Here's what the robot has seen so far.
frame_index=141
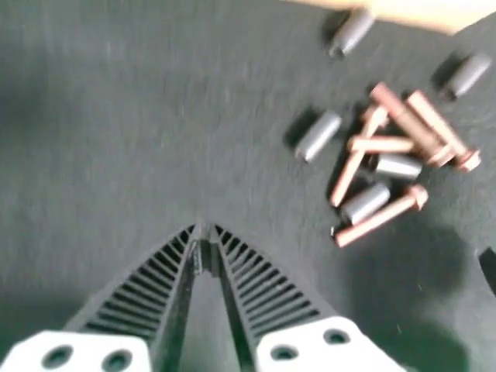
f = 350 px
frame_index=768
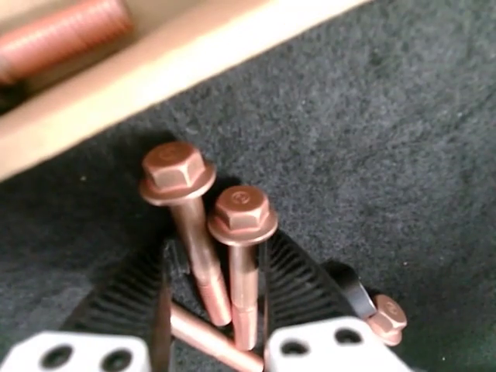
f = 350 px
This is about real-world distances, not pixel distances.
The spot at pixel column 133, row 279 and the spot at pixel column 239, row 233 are 0.03 m apart.
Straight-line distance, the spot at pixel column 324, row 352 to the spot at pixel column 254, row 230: 0.03 m.
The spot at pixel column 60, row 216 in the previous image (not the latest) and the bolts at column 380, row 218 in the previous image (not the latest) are 0.21 m apart.
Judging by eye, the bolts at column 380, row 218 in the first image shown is 0.24 m from the camera.
